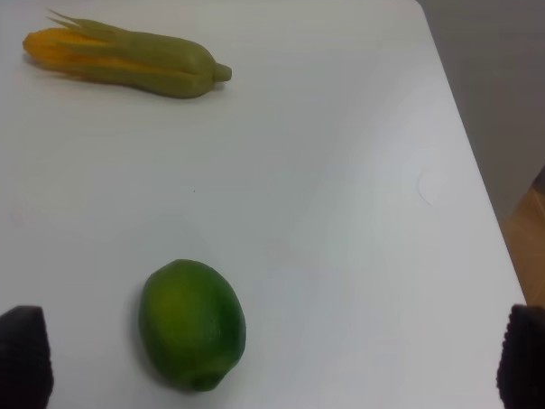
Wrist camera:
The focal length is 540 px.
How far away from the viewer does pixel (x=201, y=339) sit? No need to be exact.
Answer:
31 cm.
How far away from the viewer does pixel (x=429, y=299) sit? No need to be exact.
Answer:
38 cm.
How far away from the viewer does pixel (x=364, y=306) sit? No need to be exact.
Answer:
37 cm.
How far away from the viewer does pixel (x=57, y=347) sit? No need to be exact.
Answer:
35 cm.
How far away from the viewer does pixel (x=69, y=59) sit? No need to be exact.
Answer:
48 cm.
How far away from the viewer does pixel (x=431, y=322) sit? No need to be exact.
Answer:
37 cm.
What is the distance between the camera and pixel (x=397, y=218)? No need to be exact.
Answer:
42 cm.
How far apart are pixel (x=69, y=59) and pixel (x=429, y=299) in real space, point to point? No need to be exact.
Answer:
36 cm.
